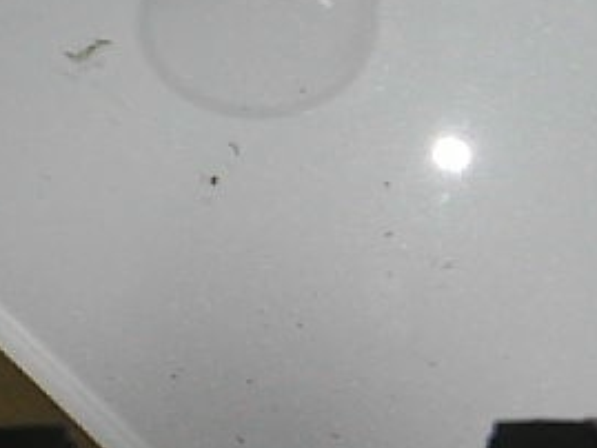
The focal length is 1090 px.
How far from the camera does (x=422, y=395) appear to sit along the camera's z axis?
0.35m

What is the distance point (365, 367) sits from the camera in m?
0.36

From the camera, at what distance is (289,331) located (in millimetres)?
362

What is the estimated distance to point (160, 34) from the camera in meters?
0.42

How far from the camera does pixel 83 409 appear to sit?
1.133 feet

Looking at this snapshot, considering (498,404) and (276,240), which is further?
(276,240)

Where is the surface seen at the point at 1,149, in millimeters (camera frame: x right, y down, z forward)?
(-107, -27, 389)

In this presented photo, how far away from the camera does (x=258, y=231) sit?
0.38 metres

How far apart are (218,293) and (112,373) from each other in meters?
0.04

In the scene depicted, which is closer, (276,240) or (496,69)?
(276,240)

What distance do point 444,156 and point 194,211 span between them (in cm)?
9.3

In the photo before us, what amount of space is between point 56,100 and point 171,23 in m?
0.06

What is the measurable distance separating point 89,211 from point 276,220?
6.5 centimetres

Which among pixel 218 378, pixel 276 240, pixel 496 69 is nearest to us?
pixel 218 378

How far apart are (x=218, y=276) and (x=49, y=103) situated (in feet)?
0.31

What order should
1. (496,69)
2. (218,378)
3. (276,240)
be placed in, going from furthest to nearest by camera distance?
1. (496,69)
2. (276,240)
3. (218,378)

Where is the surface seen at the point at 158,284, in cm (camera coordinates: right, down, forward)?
(-4.7, 2.1, 36.8)

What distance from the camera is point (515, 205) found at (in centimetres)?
39.0

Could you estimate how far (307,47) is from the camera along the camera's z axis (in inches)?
16.43

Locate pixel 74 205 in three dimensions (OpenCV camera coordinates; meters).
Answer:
(-0.079, -0.007, 0.380)

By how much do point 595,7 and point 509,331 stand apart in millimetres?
145

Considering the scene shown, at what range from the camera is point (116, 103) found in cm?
40.2
